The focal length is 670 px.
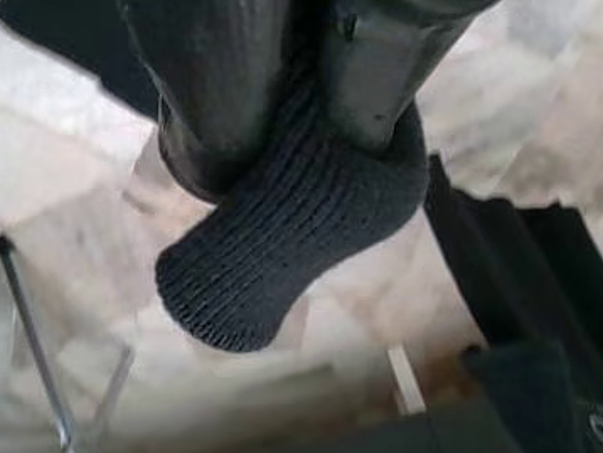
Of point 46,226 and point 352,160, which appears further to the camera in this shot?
point 46,226

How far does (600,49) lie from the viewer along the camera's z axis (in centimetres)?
106.2

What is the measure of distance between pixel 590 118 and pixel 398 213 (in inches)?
47.67

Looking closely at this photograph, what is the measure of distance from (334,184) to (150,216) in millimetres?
1038

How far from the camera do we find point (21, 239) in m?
1.052

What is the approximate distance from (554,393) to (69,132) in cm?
69.8

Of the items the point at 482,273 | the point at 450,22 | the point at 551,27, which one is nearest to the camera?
the point at 450,22

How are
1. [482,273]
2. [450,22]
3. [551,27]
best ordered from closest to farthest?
1. [450,22]
2. [482,273]
3. [551,27]

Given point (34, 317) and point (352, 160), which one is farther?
point (34, 317)

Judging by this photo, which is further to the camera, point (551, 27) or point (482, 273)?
point (551, 27)

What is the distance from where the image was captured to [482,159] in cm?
118.3

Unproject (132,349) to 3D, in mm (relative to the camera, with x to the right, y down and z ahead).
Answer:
(-346, 251, 1344)

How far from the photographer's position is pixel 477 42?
39.06 inches

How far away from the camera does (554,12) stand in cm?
98.8

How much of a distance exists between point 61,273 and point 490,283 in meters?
0.726

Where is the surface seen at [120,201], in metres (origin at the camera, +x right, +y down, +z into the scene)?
(-0.286, -0.039, 1.041)

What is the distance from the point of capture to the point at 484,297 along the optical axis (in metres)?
0.777

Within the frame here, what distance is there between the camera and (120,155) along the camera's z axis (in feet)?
3.206

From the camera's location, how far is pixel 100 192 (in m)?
1.020

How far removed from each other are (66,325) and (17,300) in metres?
0.236

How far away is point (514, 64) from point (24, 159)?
0.747 m

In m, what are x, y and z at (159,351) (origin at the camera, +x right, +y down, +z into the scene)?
(-0.296, 0.259, 1.372)

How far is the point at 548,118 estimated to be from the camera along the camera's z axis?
1.149 meters
